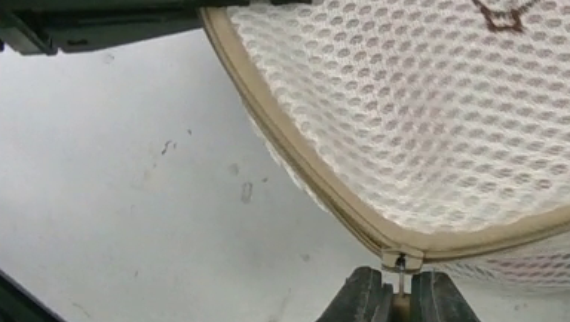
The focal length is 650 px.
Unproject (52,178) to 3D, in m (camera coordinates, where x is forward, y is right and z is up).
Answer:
(0.415, -0.134, -0.012)

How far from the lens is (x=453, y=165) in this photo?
0.15 meters

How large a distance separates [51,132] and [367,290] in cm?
34.6

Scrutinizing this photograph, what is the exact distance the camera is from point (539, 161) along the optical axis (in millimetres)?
140

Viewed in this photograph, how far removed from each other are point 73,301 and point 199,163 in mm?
102

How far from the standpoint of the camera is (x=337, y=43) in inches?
6.67

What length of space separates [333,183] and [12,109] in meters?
0.35

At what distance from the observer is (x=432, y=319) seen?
0.341 feet

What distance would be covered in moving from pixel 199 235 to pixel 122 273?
0.05 meters

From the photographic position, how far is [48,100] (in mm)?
441

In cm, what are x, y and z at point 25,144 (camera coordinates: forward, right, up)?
(43.6, -15.6, 0.9)

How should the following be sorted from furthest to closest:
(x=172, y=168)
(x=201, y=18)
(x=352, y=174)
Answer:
1. (x=172, y=168)
2. (x=201, y=18)
3. (x=352, y=174)

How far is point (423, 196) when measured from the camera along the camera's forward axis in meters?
0.14

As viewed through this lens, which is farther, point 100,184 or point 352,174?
point 100,184

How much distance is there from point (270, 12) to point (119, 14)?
0.141ft

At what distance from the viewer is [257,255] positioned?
33.4 cm

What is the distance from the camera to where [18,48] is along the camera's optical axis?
20.9 cm

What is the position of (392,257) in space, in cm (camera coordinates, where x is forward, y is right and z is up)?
(13.6, 2.3, -2.1)

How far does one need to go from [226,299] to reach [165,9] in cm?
18.1

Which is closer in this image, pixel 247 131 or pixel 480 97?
pixel 480 97

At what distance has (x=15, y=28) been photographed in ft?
0.64

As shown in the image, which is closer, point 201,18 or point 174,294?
point 201,18

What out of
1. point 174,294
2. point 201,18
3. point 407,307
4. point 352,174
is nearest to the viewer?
point 407,307
